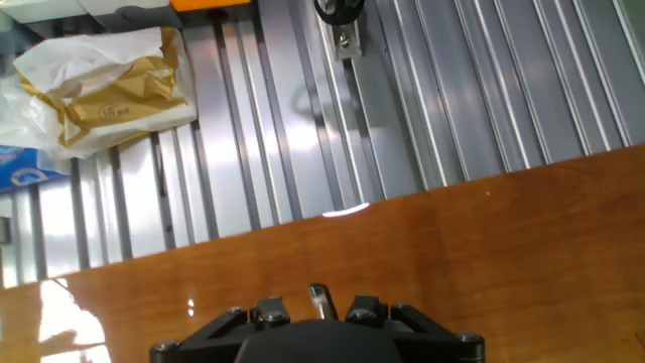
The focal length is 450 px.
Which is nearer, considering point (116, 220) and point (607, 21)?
point (116, 220)

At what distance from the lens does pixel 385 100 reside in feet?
1.47

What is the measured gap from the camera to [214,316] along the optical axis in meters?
0.41

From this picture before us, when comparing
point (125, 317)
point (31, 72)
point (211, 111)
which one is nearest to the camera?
point (31, 72)

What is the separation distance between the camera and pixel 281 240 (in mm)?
420

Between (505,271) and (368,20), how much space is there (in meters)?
0.28

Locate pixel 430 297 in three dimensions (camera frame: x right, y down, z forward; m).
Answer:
(0.094, 0.107, 0.407)

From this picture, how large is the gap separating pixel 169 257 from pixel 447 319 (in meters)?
0.26

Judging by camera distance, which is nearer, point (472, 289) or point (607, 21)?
point (472, 289)

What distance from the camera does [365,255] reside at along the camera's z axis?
41.5 cm

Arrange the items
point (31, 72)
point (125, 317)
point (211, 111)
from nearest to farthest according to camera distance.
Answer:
point (31, 72) < point (125, 317) < point (211, 111)

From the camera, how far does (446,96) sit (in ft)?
1.47

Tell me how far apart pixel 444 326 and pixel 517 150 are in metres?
0.18

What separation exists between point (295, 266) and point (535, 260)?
0.22 metres

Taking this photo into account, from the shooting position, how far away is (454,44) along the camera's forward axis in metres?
0.46

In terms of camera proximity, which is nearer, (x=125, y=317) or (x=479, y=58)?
(x=125, y=317)

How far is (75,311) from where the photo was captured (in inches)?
16.18

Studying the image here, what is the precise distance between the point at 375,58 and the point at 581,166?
0.22 meters

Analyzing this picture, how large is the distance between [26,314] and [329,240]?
11.03 inches

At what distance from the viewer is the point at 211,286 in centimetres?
41.3

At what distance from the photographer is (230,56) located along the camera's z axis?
0.46 meters

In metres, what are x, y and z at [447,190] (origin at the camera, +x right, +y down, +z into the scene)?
(0.114, 0.012, 0.425)

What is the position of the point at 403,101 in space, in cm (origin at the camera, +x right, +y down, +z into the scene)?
(7.7, -7.5, 44.8)
